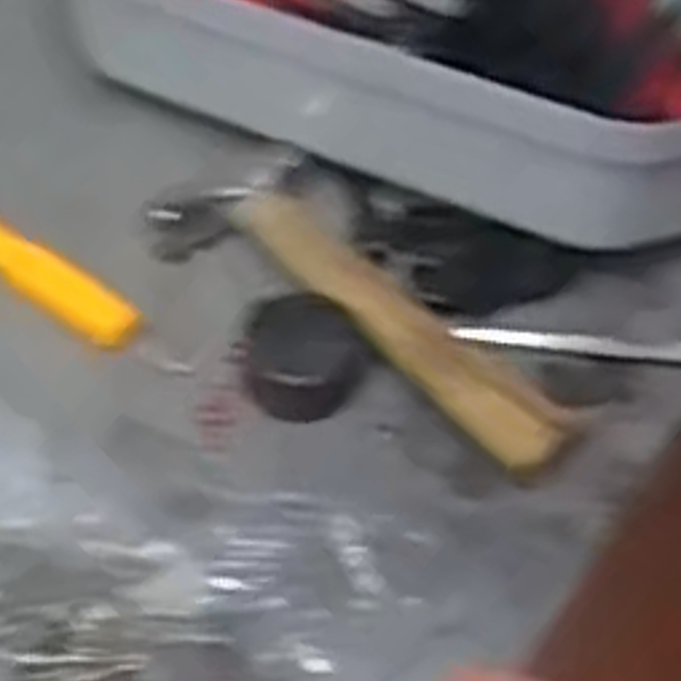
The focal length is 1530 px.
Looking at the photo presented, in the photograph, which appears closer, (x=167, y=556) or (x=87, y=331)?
(x=167, y=556)

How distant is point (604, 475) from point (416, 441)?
0.188ft

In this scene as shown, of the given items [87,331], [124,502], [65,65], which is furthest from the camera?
[65,65]

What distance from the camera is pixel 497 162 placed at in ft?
1.66

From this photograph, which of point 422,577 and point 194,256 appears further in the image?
point 194,256

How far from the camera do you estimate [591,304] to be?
0.52 m

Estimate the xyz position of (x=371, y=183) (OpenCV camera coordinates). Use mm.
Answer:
(10, -55, 538)

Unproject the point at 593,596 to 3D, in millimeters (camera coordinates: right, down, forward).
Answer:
(72, 73, 443)

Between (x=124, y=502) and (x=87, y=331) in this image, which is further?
(x=87, y=331)

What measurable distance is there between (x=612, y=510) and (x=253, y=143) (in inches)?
7.32

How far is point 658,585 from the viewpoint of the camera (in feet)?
1.49

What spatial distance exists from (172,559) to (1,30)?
25.6 centimetres

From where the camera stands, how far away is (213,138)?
1.846 ft

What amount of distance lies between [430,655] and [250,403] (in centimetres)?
10.3

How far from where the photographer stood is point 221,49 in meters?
0.53

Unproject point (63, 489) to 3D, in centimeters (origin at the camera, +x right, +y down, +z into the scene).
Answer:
(-8.3, 4.5, 45.4)

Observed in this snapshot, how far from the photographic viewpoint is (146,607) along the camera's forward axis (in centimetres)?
42.9

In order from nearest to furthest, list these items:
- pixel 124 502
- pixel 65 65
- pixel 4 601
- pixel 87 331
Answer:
1. pixel 4 601
2. pixel 124 502
3. pixel 87 331
4. pixel 65 65

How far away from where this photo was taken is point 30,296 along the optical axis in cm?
50.6

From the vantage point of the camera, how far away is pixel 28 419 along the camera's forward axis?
46.9 cm

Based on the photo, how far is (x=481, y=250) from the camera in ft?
1.73

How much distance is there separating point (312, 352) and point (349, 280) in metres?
0.03

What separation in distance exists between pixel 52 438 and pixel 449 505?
0.401ft
